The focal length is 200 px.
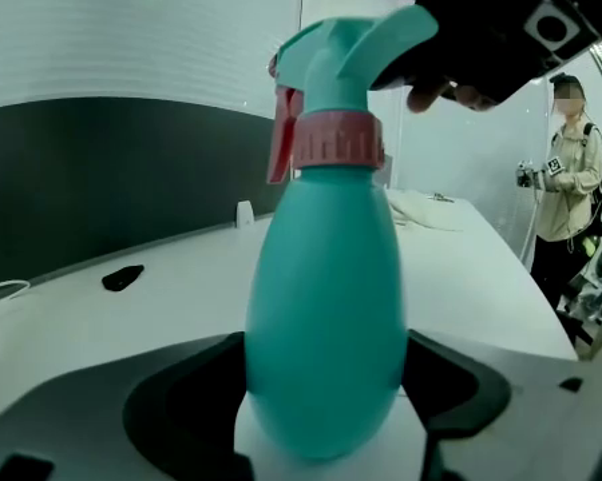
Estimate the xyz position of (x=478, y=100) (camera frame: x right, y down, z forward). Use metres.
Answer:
(0.102, -0.083, 0.076)

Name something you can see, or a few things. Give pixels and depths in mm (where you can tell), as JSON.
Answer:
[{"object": "pink collar", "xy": [339, 142], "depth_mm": 50}, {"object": "person", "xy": [571, 181]}]

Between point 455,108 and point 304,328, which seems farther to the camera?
point 455,108

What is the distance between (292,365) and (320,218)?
0.044 metres

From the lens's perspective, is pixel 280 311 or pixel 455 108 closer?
pixel 280 311

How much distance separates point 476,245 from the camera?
1.163 ft

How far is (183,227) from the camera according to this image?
35.4 cm

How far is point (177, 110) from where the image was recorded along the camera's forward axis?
28.1 centimetres

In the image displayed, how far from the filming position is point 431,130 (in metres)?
1.182

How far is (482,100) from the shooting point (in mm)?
76

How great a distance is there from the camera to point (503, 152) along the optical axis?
0.910 meters

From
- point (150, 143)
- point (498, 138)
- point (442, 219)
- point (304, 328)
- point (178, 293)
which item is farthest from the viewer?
point (498, 138)

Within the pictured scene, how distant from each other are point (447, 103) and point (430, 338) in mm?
1751

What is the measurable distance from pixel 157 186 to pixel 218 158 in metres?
0.128

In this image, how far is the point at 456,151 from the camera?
43.36 inches

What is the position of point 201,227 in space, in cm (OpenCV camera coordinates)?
(-19.7, -2.4, 38.2)

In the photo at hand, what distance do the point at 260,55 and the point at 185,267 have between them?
517 millimetres

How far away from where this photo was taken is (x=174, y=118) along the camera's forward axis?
283 mm
